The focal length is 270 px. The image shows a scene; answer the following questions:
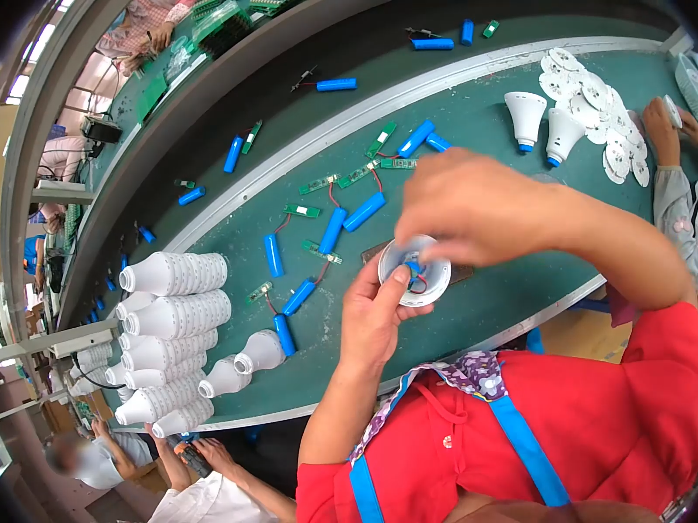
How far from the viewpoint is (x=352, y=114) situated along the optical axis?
371mm

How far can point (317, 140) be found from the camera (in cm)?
38.6

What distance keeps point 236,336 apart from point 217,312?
0.062 metres

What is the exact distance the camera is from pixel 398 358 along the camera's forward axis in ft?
1.229

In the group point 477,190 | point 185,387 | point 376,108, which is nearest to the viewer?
point 477,190

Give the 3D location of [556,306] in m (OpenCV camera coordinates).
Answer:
(0.306, 0.063, 0.304)

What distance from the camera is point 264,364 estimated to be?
1.222 ft

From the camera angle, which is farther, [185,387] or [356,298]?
[185,387]

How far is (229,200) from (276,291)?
183mm

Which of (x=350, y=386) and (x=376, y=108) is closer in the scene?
(x=350, y=386)

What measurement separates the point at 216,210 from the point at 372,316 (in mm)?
370

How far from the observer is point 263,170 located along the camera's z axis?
0.413m

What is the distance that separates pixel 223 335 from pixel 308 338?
18.1 cm

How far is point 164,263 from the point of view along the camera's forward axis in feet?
1.001

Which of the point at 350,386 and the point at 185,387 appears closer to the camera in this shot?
the point at 350,386

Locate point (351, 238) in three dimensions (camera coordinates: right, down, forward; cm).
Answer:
(0.3, -3.2, 38.0)

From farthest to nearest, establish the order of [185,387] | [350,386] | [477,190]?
[185,387], [350,386], [477,190]

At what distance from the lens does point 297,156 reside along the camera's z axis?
39.6 cm

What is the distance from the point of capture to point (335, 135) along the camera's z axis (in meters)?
0.379

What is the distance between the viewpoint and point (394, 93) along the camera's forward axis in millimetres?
351

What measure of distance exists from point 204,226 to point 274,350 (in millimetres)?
266

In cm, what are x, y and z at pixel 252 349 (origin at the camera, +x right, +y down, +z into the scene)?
(-14.5, 12.9, 36.7)

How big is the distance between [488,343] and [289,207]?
35.8 centimetres
